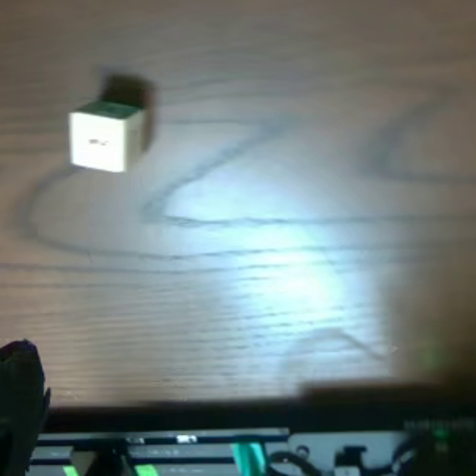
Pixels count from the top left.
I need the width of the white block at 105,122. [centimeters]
3.9
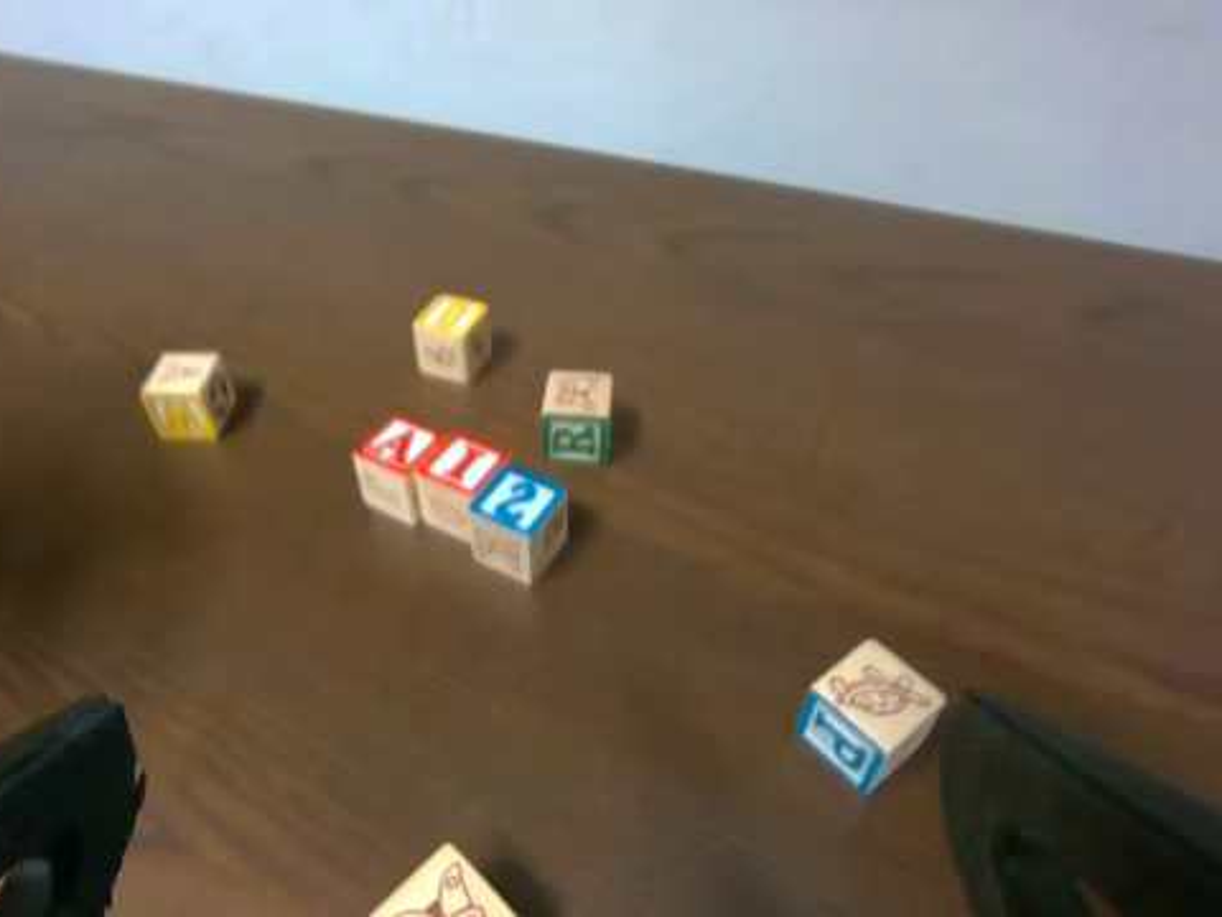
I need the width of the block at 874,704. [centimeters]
4.0
